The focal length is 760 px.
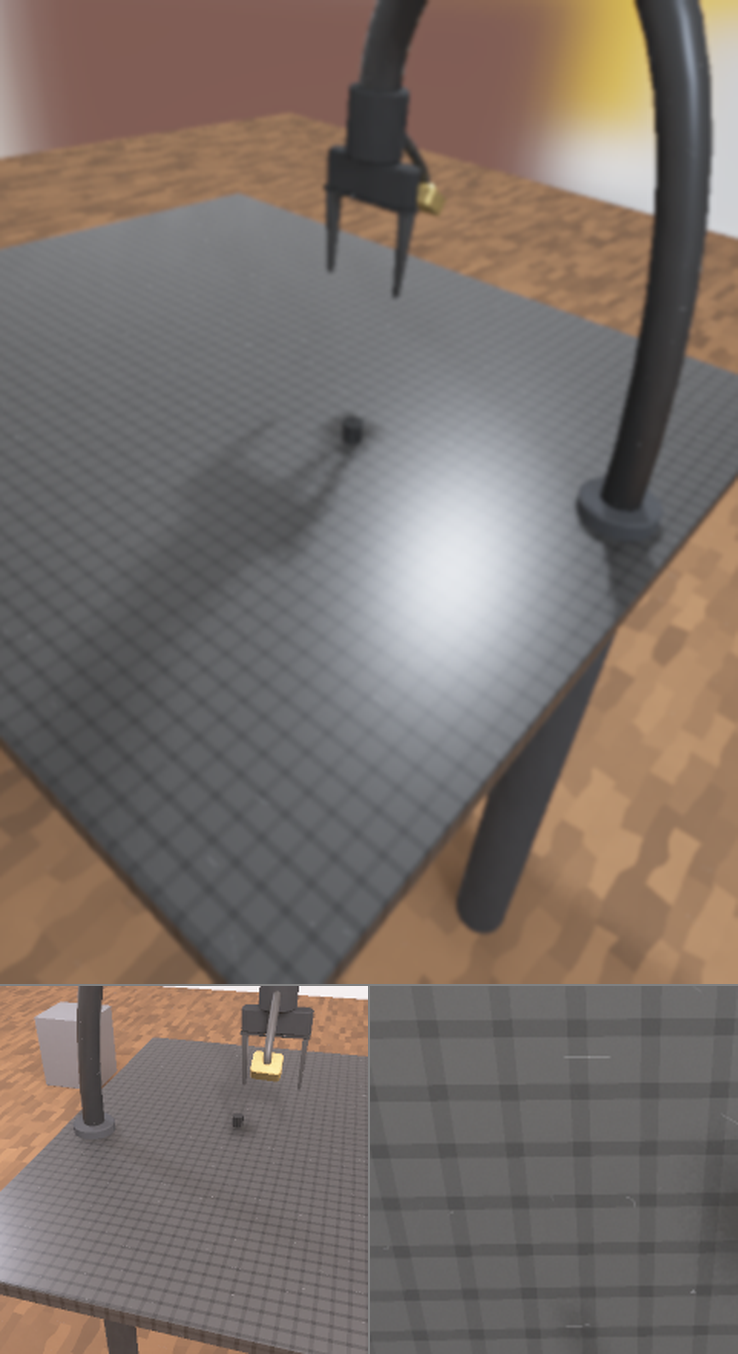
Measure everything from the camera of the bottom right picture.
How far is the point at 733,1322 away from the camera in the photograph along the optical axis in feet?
1.01

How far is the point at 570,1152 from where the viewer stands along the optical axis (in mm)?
263

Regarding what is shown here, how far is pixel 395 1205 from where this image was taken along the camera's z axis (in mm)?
281

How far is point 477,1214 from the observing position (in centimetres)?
28.2

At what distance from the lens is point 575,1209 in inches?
10.93
